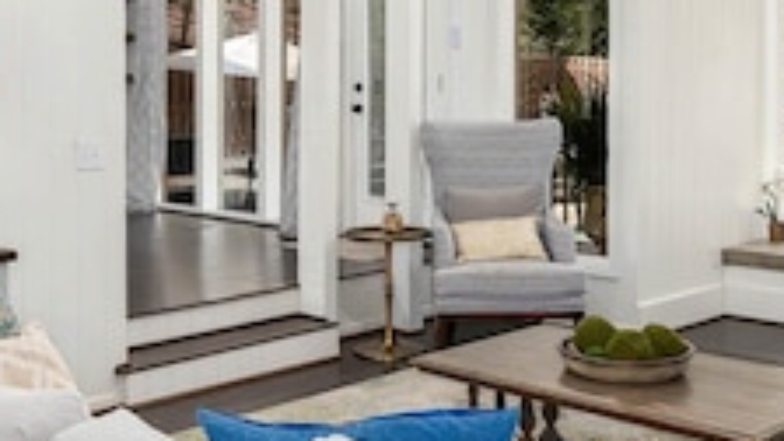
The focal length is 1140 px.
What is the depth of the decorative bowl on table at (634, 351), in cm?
339.3
